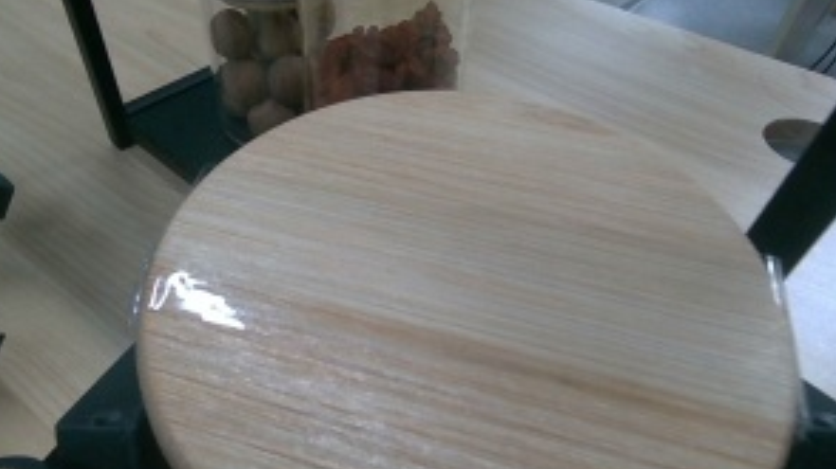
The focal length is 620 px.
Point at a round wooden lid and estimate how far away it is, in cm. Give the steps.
Position in the image: (464, 351)
Edges: (149, 283), (789, 443)
Apparent span = sqrt((789 - 149)**2 + (443 - 283)**2) = 660 px
Physical span ~ 7.0 cm
Depth = focal length * physical span / apparent span = 620 * 7.0 / 660 = 6.6 cm
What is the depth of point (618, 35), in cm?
41.9
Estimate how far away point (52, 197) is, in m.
0.292
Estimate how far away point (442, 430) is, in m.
0.062
